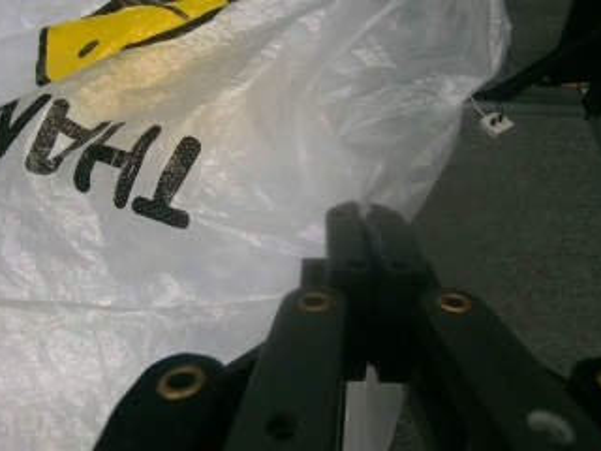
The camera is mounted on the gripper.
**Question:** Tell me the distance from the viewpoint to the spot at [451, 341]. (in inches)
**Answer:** 2.5

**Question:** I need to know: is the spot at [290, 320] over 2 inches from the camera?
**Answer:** yes

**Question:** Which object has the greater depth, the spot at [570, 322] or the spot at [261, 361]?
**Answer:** spot at [570, 322]

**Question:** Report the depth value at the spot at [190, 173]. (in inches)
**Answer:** 7.1

